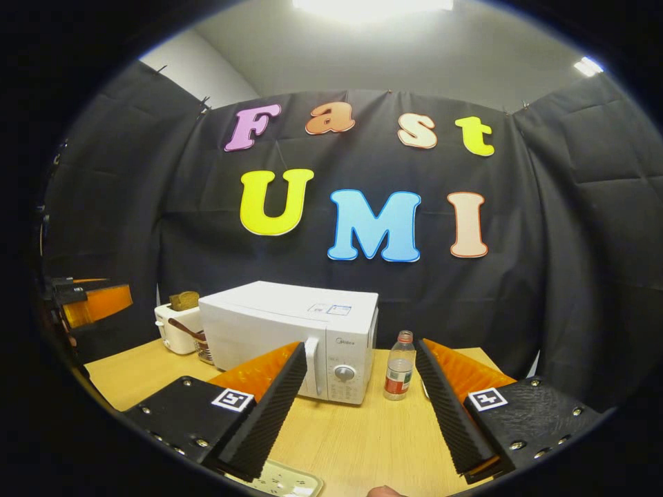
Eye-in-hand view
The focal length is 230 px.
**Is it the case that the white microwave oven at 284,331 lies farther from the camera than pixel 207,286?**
no

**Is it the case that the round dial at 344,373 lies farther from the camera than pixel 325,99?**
no

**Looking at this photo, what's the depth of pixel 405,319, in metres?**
0.749 metres

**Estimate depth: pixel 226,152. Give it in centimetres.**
92.9 centimetres

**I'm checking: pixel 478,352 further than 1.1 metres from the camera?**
no

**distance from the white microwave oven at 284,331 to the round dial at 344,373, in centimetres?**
14.7 centimetres

